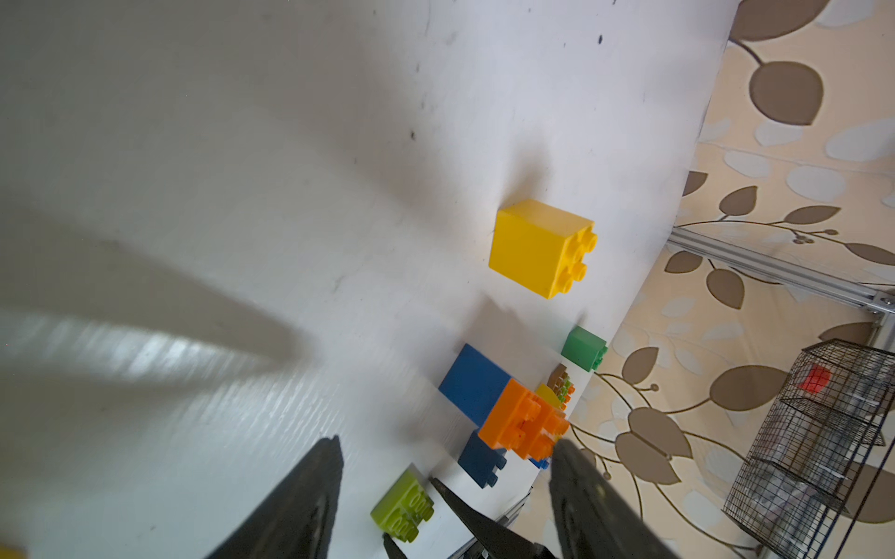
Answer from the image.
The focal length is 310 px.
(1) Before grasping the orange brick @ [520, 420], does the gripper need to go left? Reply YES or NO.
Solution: NO.
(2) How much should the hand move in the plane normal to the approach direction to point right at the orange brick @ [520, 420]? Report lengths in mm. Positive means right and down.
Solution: (40, 53)
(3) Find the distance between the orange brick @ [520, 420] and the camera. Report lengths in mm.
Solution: 169
